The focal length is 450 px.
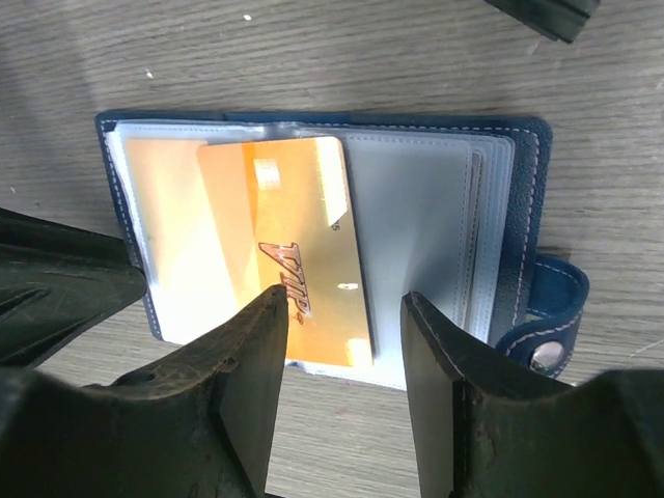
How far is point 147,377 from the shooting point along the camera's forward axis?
0.078 m

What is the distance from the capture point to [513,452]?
5.2cm

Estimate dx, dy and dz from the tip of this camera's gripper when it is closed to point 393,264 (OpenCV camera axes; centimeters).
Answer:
(1.7, -1.2, 0.0)

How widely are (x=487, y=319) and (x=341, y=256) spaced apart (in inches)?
2.05

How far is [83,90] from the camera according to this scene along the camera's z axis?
0.175 metres

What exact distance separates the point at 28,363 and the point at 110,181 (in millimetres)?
73

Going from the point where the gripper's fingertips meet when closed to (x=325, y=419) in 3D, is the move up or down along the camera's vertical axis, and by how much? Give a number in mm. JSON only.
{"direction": "down", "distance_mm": 60}

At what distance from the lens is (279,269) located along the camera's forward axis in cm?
16.3

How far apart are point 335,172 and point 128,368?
0.171 m

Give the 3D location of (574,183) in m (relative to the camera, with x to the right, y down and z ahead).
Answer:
(0.070, -0.019, 0.125)

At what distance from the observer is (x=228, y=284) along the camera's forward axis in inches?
6.91

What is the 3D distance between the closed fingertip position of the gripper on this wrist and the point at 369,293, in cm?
1.3

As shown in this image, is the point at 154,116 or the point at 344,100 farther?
the point at 154,116

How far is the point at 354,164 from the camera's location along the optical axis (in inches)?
5.50

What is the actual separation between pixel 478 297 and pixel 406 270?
0.98 inches

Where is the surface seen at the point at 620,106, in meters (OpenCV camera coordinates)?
(0.076, -0.038, 0.114)

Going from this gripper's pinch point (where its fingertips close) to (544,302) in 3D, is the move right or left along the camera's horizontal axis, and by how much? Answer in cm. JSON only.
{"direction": "right", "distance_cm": 6.2}

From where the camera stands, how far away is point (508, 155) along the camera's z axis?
125 millimetres

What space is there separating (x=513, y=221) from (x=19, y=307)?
166 millimetres

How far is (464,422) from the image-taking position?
65 mm

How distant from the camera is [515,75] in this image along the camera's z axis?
0.120m

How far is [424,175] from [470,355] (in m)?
0.062

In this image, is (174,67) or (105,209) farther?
(105,209)

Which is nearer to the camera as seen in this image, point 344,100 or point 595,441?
point 595,441

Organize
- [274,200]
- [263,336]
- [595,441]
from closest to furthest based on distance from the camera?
[595,441] → [263,336] → [274,200]

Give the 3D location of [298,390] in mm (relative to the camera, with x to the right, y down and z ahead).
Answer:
(-15, 63, 201)

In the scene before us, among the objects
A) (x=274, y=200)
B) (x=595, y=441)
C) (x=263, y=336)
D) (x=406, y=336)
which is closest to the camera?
(x=595, y=441)
